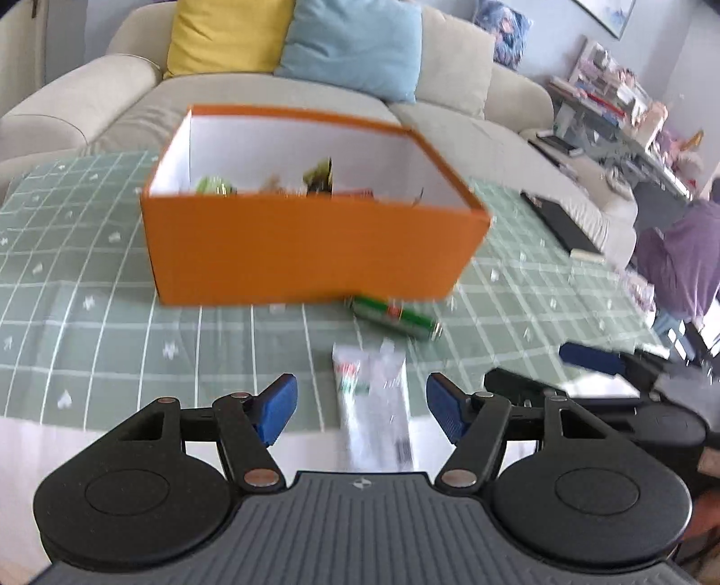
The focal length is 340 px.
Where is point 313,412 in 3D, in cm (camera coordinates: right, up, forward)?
(-3.6, -8.4, 24.0)

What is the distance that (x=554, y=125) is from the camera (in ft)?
4.42

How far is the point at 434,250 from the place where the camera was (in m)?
0.29

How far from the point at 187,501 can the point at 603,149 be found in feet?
6.17

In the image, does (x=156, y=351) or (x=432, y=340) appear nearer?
(x=156, y=351)

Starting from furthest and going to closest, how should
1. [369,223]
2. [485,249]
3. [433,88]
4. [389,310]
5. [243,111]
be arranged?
[433,88]
[485,249]
[243,111]
[389,310]
[369,223]

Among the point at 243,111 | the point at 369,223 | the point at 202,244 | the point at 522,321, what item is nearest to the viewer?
the point at 202,244

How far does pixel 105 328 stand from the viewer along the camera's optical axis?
22.6 centimetres

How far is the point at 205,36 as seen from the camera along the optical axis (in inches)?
26.69

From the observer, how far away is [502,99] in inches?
45.53

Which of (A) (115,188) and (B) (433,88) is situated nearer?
(A) (115,188)

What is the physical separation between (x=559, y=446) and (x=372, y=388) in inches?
7.85

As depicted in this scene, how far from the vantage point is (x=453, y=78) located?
95.8 cm

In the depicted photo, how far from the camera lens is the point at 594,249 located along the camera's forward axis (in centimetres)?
58.4

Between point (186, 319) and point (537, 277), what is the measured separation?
1.505 ft

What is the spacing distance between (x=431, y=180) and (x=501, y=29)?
130.4 cm

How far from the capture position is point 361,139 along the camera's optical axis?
39.8cm

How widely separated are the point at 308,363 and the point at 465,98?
45.55 inches

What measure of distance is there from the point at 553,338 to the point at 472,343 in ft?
0.44

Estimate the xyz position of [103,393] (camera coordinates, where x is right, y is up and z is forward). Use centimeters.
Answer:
(-19.7, -7.0, 19.3)

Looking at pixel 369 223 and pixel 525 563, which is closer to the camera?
pixel 525 563

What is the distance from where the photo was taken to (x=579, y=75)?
1224mm

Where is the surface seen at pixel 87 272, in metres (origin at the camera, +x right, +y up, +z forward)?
(-0.275, 0.028, 0.253)
